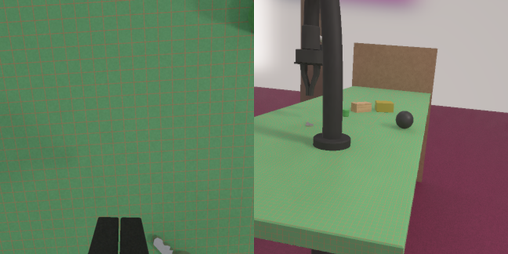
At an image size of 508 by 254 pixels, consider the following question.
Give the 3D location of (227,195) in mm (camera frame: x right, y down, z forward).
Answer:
(73, 49, 241)

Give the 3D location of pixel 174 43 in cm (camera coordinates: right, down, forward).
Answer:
(2.9, -5.1, 20.5)

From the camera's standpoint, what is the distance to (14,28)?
0.20m

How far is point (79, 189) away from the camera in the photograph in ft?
0.78

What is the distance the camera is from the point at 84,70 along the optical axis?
0.21 meters

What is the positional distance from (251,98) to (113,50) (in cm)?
9.5

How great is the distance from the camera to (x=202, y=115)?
221 mm

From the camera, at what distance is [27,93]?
0.21 meters

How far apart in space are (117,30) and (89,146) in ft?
0.26

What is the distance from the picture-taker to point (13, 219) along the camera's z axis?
0.802 ft

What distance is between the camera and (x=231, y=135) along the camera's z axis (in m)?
0.23

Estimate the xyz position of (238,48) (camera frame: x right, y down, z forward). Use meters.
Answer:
(0.069, -0.048, 0.207)

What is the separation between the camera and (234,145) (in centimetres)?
22.8

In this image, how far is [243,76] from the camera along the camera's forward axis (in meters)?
0.21
